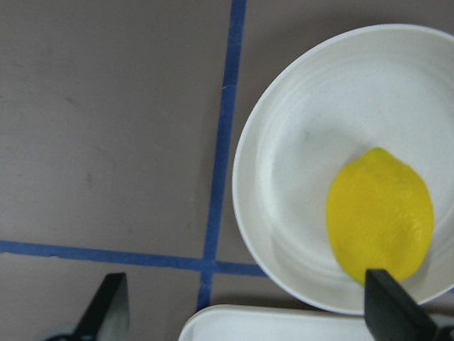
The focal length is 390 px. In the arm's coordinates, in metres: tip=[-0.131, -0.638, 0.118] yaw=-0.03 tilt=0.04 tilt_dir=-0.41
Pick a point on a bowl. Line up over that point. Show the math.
Bowl: at (396, 88)
Where the gripper would land: (225, 195)
Error right in the picture ~ 0.119 m
Error up in the picture ~ 0.077 m
Picture right, in the arm's axes = (cos(yaw), sin(yaw)) = (cos(-0.03), sin(-0.03)) = (1.000, -0.030)
Picture up, in the arm's axes = (-sin(yaw), cos(yaw)) = (0.030, 1.000)
Move = error right * picture right + error up * picture up = 0.119 * (1.000, -0.030) + 0.077 * (0.030, 1.000) = (0.121, 0.073) m
New position = tip + move = (-0.131, -0.638) + (0.121, 0.073) = (-0.010, -0.565) m
Distance to move = sqrt(0.121**2 + 0.073**2) = 0.141 m
Lined up already (within 0.02 m)? 0.141 >= 0.02, so no
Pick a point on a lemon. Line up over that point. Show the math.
Lemon: at (379, 208)
Where the gripper would land: (225, 195)
Error right in the picture ~ 0.088 m
Error up in the picture ~ 0.007 m (as if seen from straight overhead; perspective puts the point's pixel below the landing spot)
Picture right, in the arm's axes = (cos(yaw), sin(yaw)) = (cos(-0.03), sin(-0.03)) = (1.000, -0.030)
Picture up, in the arm's axes = (-sin(yaw), cos(yaw)) = (0.030, 1.000)
Move = error right * picture right + error up * picture up = 0.088 * (1.000, -0.030) + 0.007 * (0.030, 1.000) = (0.088, 0.004) m
New position = tip + move = (-0.131, -0.638) + (0.088, 0.004) = (-0.043, -0.634) m
Distance to move = sqrt(0.088**2 + 0.004**2) = 0.088 m
Lined up already (within 0.02 m)? 0.088 >= 0.02, so no
